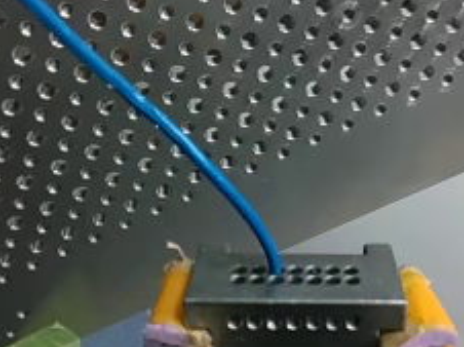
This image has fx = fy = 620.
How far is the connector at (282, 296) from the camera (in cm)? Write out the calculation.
Physical size ~ 3.9 cm
Edge pixels: (187, 296), (403, 296)
Size in the image = 403 - 187 = 216 px
Depth = focal length * physical size / size in the image = 620 * 3.9 / 216 = 11.2 cm
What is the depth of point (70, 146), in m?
0.326
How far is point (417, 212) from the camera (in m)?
0.400
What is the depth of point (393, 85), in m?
0.345
